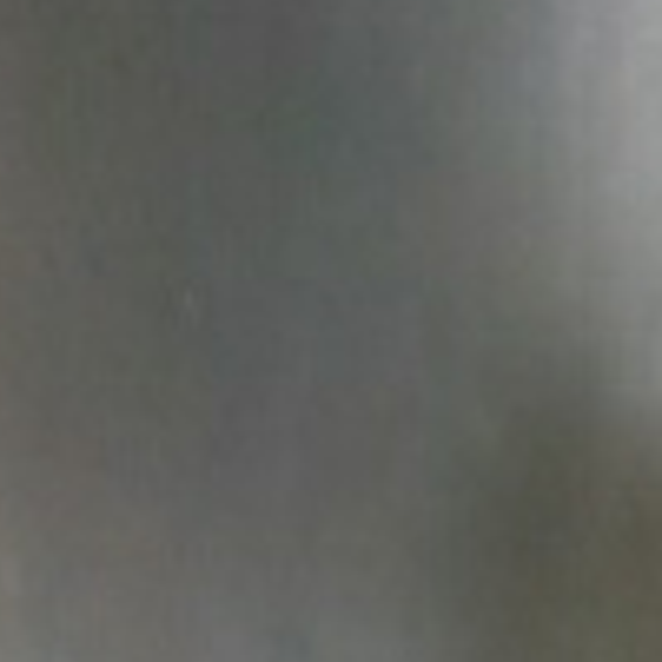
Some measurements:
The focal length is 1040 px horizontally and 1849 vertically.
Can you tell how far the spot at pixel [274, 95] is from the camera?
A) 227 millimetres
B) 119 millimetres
B
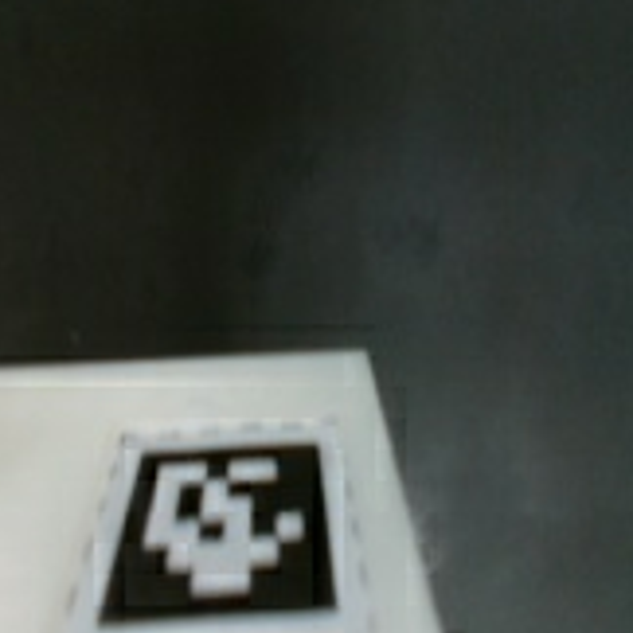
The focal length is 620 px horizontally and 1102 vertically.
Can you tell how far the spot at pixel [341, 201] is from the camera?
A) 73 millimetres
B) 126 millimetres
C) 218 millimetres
B
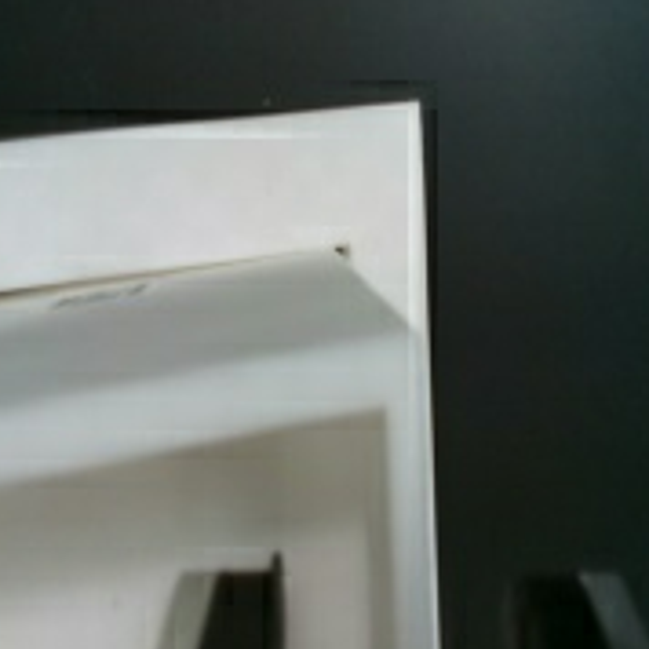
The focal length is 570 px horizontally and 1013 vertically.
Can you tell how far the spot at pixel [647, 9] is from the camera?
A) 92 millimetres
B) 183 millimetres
B
